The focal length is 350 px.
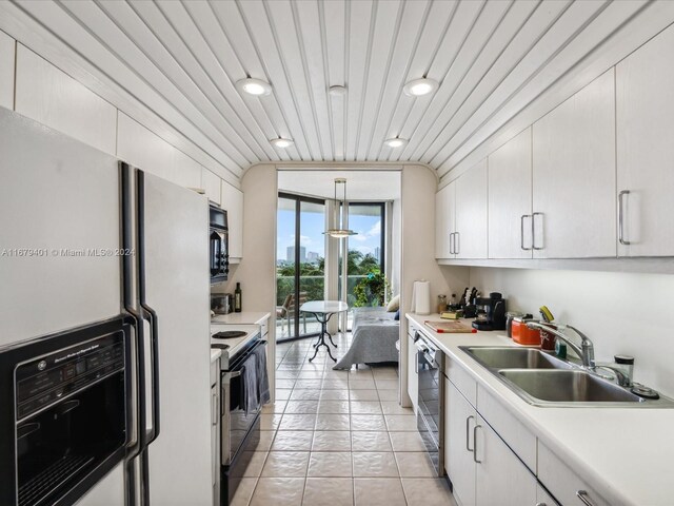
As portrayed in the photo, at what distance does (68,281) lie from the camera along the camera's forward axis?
0.76 metres

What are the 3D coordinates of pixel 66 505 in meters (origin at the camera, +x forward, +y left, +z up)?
(0.74, 0.58, -0.54)

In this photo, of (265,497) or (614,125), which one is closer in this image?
(614,125)

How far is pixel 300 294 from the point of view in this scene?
6.24m

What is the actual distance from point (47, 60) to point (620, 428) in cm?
233

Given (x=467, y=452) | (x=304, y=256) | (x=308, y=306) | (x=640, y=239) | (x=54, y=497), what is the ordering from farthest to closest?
(x=304, y=256) > (x=308, y=306) > (x=467, y=452) > (x=640, y=239) > (x=54, y=497)

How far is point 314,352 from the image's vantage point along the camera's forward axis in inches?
213

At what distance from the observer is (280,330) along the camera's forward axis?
20.0 ft

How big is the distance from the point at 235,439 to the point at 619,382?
6.64 feet

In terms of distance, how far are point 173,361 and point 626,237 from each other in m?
1.63

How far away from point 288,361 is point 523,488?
4.07m

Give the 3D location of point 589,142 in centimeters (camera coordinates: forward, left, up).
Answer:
(138, -100, 43)

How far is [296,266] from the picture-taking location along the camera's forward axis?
244 inches

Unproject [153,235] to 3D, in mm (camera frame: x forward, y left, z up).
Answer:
(1108, 582, 55)

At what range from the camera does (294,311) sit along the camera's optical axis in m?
6.20

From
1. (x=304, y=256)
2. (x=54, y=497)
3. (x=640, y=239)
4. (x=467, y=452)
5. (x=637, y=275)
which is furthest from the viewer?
(x=304, y=256)

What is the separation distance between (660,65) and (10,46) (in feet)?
6.64

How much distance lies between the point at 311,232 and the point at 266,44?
16.2 ft

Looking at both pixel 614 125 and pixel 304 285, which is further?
pixel 304 285

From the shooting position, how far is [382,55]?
159 centimetres

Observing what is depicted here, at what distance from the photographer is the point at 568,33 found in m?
1.36

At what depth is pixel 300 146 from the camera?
2990mm

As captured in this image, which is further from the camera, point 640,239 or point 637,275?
point 637,275
